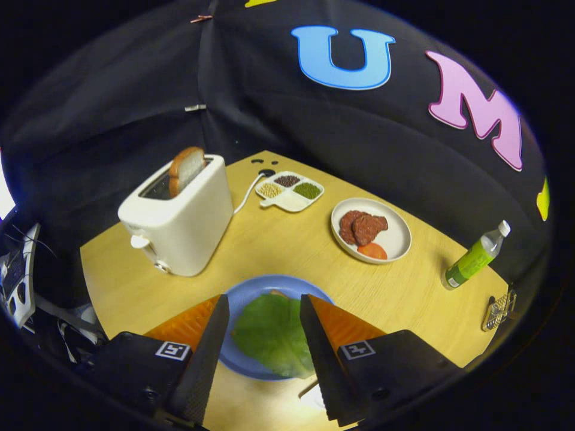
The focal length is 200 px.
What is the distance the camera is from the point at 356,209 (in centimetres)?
46.8

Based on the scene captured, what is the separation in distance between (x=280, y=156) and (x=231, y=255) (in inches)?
19.58

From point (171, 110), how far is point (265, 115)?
0.432 meters

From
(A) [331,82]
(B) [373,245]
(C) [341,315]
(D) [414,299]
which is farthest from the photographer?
(A) [331,82]

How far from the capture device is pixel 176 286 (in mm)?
287

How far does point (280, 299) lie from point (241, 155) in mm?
836

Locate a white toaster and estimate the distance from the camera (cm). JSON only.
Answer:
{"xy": [179, 218], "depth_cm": 22.6}

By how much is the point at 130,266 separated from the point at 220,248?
210mm

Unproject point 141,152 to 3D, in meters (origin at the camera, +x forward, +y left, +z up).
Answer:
(0.635, 0.617, 0.323)

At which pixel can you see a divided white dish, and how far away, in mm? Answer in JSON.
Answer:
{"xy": [290, 191], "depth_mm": 498}

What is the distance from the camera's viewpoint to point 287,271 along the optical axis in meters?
0.337

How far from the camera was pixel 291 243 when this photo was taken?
1.280 ft

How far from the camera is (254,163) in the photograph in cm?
65.2

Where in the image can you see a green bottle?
[474,257]

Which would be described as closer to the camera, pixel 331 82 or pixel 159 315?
pixel 159 315

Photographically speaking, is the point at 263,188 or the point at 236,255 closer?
the point at 236,255

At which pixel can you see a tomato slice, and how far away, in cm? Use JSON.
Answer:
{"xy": [373, 251], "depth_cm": 37.3}

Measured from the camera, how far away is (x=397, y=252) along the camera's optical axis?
0.369m

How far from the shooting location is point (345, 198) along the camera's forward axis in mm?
521

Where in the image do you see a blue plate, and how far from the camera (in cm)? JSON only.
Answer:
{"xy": [254, 293], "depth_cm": 28.1}

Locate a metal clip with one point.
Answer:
(499, 310)

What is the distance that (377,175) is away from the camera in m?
0.550

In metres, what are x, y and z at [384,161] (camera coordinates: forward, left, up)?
(0.508, -0.286, 0.181)
